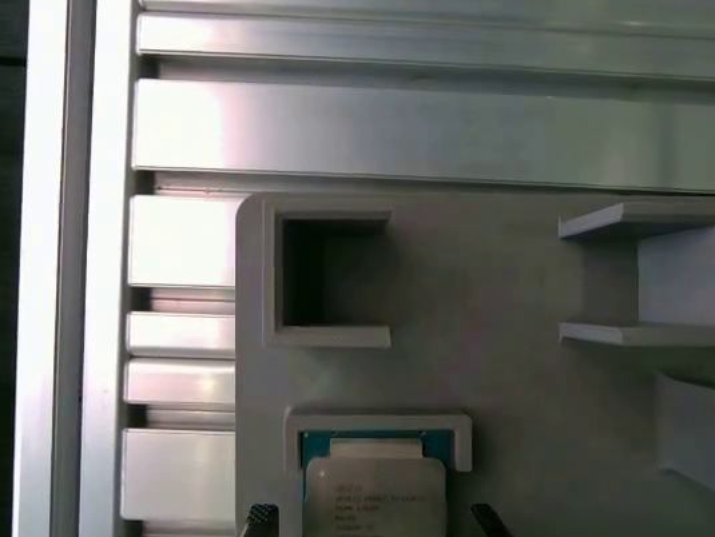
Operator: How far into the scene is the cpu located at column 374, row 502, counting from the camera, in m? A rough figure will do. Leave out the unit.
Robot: 0.16
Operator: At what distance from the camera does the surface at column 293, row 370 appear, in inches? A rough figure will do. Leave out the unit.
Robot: 7
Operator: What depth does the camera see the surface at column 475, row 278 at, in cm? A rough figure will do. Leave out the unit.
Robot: 18
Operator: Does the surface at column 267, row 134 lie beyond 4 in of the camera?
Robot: Yes
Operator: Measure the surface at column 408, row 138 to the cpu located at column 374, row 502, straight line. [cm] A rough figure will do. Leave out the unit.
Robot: 12
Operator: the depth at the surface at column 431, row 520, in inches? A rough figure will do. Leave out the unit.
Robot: 6
